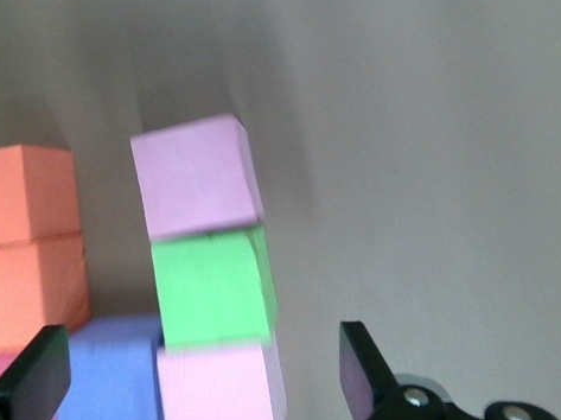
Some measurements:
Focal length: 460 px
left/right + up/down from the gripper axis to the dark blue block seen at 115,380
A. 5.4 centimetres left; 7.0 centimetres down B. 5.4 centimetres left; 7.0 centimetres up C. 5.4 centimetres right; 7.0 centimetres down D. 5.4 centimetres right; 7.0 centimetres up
A.
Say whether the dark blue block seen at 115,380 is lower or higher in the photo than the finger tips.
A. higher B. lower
B.
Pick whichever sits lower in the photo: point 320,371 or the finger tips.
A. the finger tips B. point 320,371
B.
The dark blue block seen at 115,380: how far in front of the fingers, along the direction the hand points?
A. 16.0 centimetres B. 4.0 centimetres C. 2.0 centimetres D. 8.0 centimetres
D.
